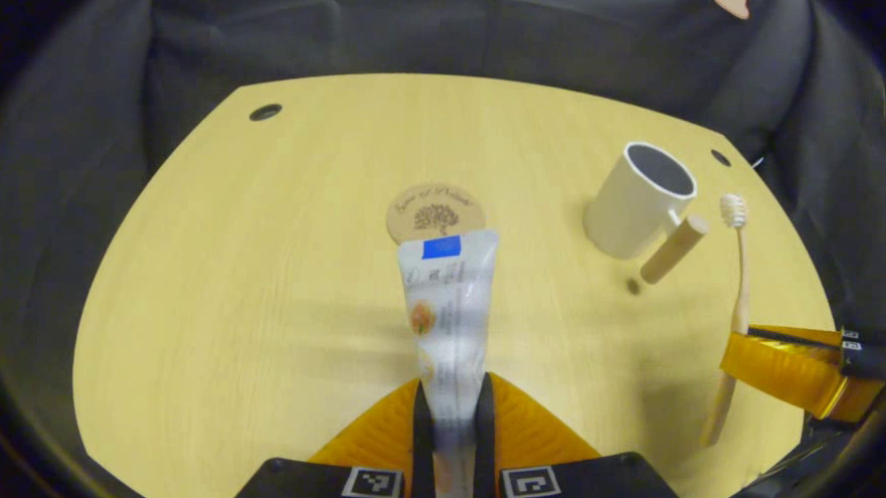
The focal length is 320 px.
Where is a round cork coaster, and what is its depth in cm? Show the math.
Position in the image: (433, 210)
Opposite edges: (386, 218), (477, 202)
Size in the image = √((477 - 386)² + (218 - 202)²) = 92 px
True size ≈ 9.8 cm
Depth = focal length × true size / size in the image = 320 × 9.8 / 92 = 34.1 cm
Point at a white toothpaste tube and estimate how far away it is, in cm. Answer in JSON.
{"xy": [447, 264], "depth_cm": 11.7}
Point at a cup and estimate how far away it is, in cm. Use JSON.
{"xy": [635, 213], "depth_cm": 26.9}
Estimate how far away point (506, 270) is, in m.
0.289
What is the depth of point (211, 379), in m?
0.188
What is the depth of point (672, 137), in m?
0.520
